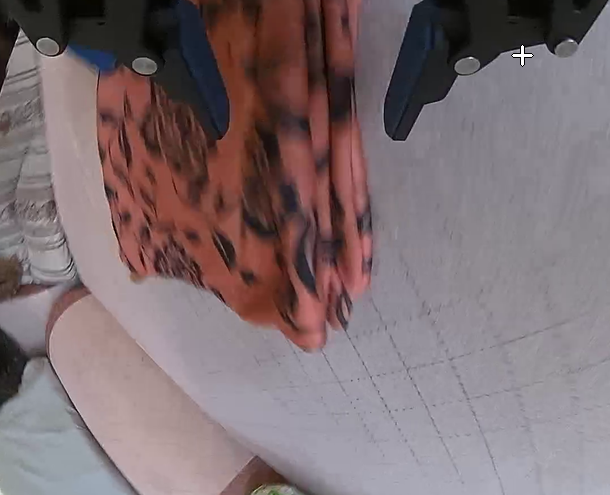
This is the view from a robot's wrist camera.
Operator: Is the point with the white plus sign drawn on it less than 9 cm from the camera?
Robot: no
